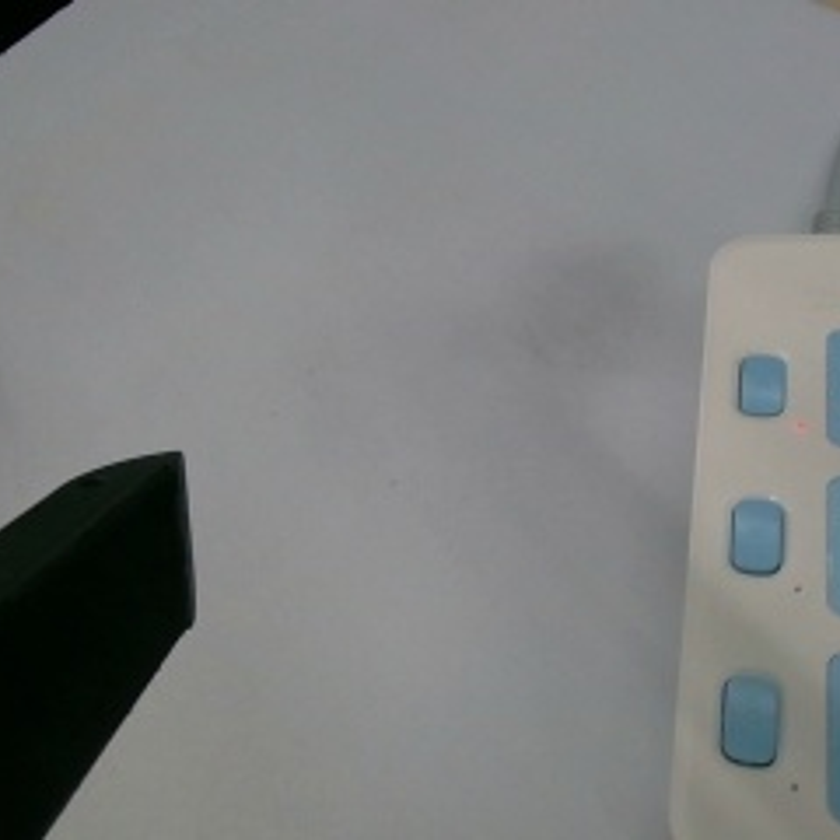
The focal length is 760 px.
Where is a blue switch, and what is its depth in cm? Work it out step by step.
Position in the image: (750, 691)
Edges: (750, 677), (750, 764)
Size in the image = 764 - 677 = 87 px
True size ≈ 1.8 cm
Distance from the camera = focal length · true size / size in the image = 760 · 1.8 / 87 = 15.7 cm
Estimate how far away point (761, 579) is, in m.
0.175
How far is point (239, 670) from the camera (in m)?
0.234
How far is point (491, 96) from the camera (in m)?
0.315
